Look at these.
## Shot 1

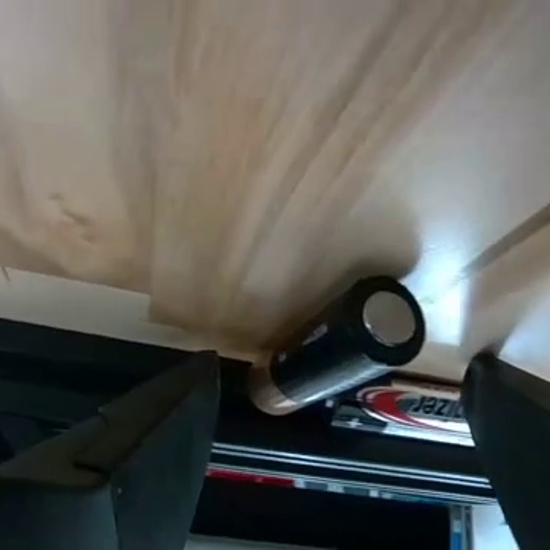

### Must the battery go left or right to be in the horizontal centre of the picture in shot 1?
left

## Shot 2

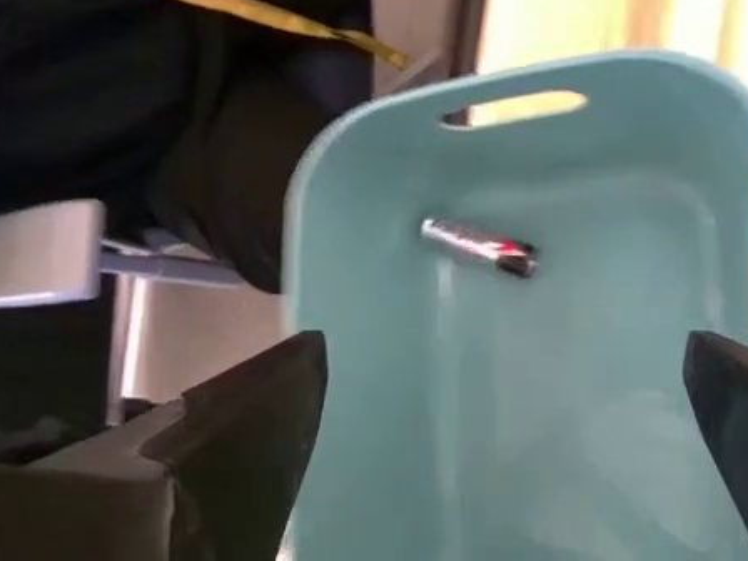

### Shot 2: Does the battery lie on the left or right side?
right

